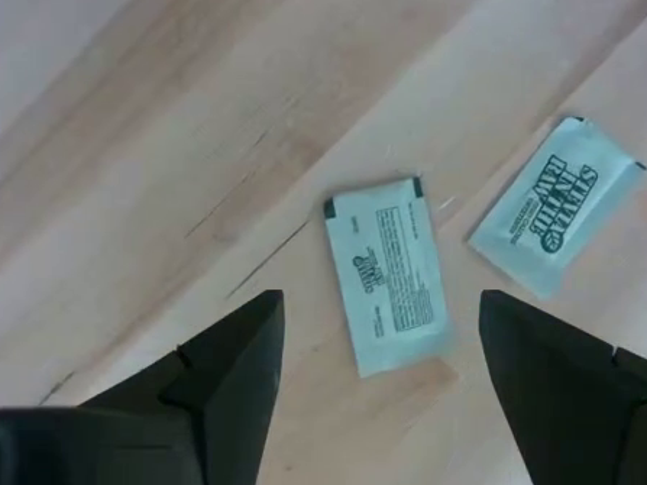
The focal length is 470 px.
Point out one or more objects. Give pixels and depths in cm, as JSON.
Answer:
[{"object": "table", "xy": [64, 138], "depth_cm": 15.1}]

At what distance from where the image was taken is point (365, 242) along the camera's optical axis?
16.1cm

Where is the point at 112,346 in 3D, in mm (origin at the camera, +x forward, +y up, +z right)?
(157, -34, -68)

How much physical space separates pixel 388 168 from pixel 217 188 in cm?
5.7

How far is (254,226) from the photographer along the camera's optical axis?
15.8 centimetres

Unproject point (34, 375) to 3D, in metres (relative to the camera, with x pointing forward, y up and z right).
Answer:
(0.155, -0.043, -0.092)

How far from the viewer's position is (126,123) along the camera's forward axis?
0.498 ft

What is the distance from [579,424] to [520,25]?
142mm

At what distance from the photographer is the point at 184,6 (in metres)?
0.15

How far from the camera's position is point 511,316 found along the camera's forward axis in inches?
3.53

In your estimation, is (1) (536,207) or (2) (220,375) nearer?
(2) (220,375)

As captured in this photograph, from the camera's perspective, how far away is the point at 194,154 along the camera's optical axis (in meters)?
0.15

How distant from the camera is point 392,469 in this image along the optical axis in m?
0.17

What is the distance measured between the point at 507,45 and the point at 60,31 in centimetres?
14.6

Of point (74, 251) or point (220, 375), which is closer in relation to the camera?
point (220, 375)

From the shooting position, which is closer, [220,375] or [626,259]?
[220,375]

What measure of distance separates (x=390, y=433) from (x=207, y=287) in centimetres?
8.2

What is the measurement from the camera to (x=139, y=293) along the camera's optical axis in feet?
0.51
